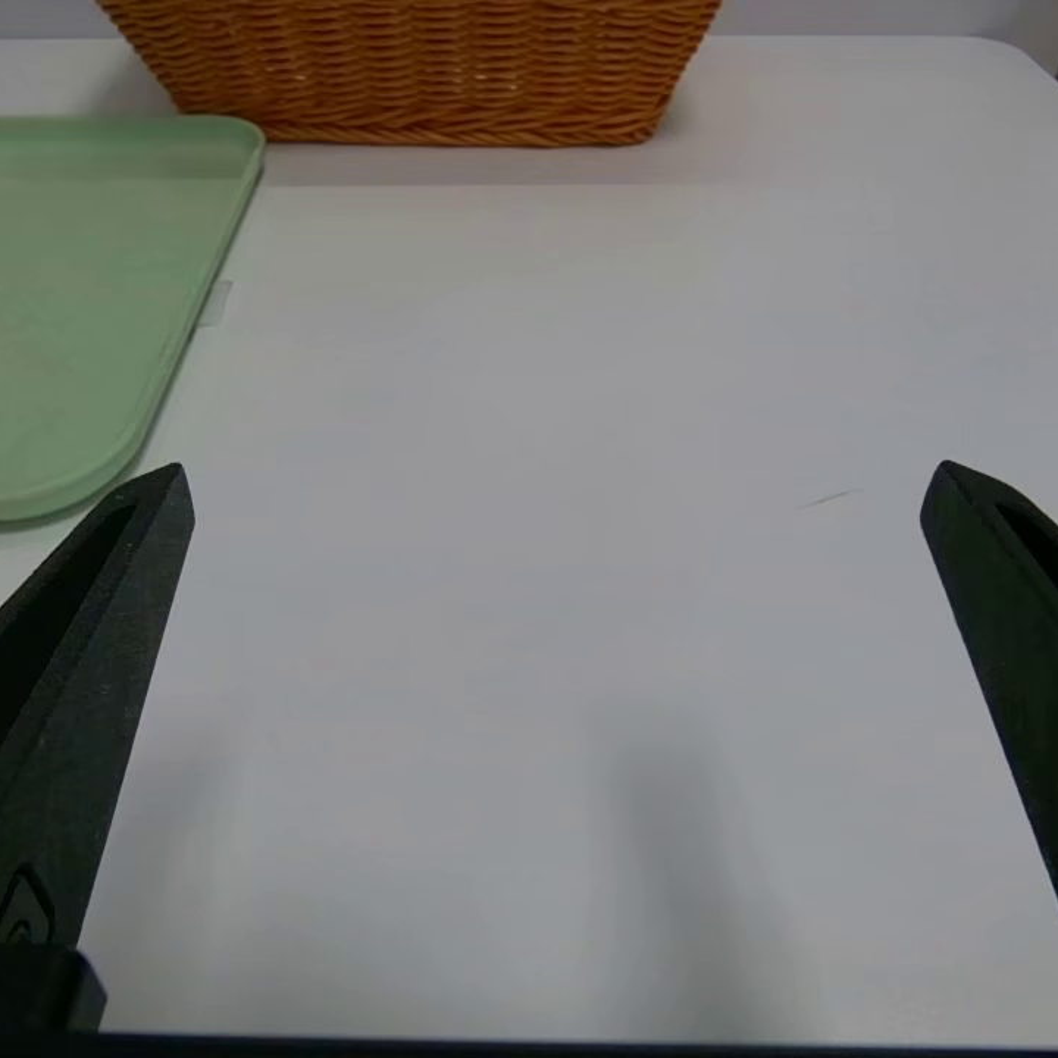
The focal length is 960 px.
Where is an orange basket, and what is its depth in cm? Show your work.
Position in the image: (350, 71)
Edges: (155, 73), (681, 73)
Size in the image = 681 - 155 = 526 px
Actual size ≈ 23.2 cm
Distance from the camera = focal length × actual size / size in the image = 960 × 23.2 / 526 = 42.3 cm
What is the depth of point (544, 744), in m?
0.21
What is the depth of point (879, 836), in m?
0.19
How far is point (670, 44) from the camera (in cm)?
39.5
